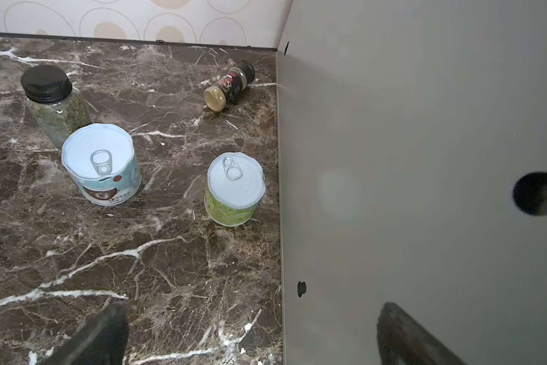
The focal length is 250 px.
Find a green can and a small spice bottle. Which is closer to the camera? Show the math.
Green can: pixel (235, 174), depth: about 32.0 cm
Small spice bottle: pixel (57, 107), depth: about 28.0 cm
Compare the depths: 28.0 < 32.0
Answer: small spice bottle
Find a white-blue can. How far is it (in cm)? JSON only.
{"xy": [100, 162], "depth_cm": 28.7}
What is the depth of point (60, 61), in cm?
41.8
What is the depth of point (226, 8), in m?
0.51
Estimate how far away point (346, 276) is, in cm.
19.3
